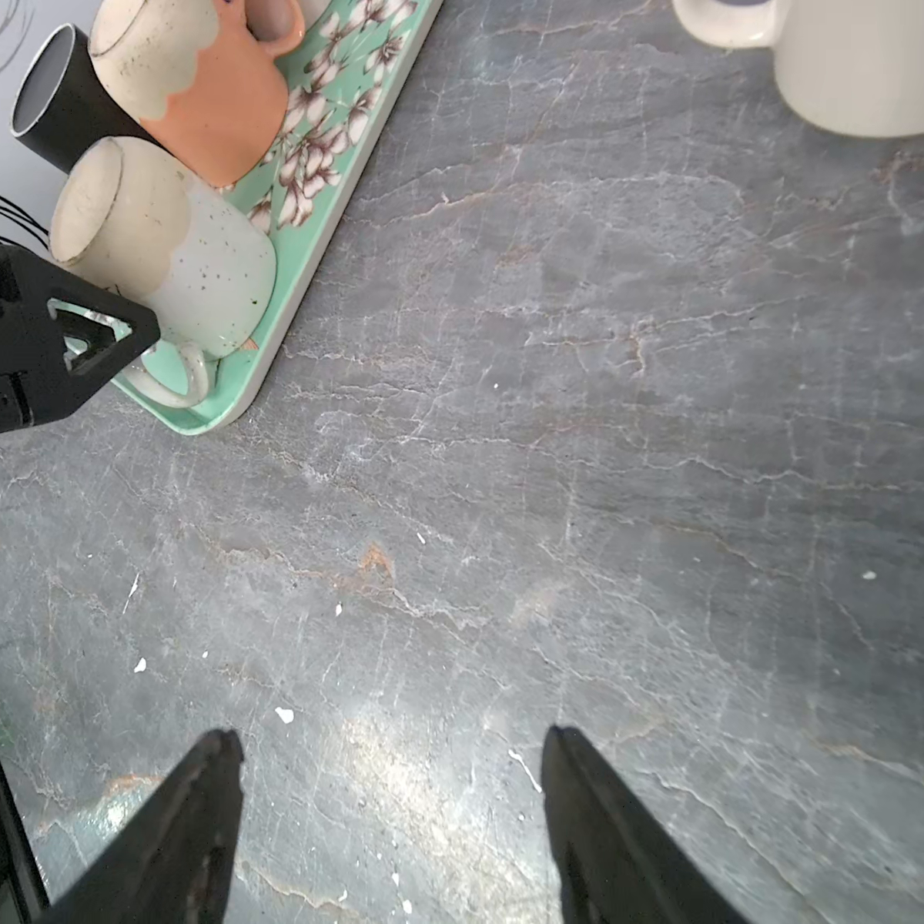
**Question:** Which way sideways should the peach-and-cream mug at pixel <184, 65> move so that it sits halfway across the photo horizontally?
**Answer:** right

**Question:** Please indicate whether the green flowered tray at pixel <348, 65> is to the left or right of the robot's gripper in the image.
**Answer:** left

**Question:** Quick check: if the gripper pushes 0.2 metres straight ahead, do the fingertips go beyond the green flowered tray at pixel <348, 65>? Return a boolean.
**Answer:** false

**Question:** Does the gripper overshoot the peach-and-cream mug with its fingertips when it advances 0.1 metres in its pointing direction? Return a boolean.
**Answer:** false

